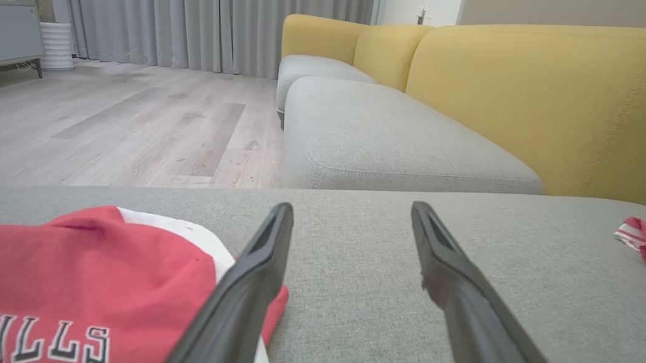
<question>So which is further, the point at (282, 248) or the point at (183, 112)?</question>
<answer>The point at (183, 112) lies farther out.</answer>
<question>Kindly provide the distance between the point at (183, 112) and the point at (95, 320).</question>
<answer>About 192.9 centimeters apart.</answer>
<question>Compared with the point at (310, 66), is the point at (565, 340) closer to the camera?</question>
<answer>yes</answer>
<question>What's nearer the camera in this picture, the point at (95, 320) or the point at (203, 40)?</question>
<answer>It looks like the point at (95, 320) is nearer.</answer>
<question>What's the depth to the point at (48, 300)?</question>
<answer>That's 14.0 centimeters.</answer>
